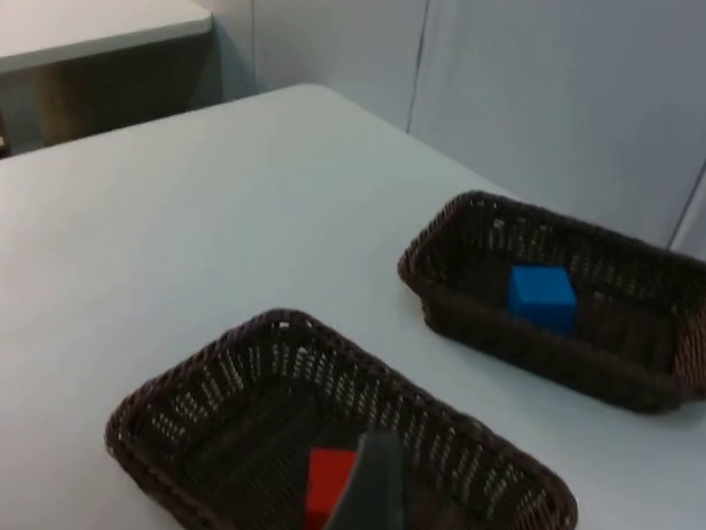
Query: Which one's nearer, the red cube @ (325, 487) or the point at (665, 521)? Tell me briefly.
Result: The red cube @ (325, 487), it seems.
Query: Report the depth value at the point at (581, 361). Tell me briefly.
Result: Depth: 582 mm.
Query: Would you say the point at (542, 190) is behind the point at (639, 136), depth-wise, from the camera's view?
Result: yes
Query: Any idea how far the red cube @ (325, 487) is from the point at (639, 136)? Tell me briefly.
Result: Straight line: 508 mm.
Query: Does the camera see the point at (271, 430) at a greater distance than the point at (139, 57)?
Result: no
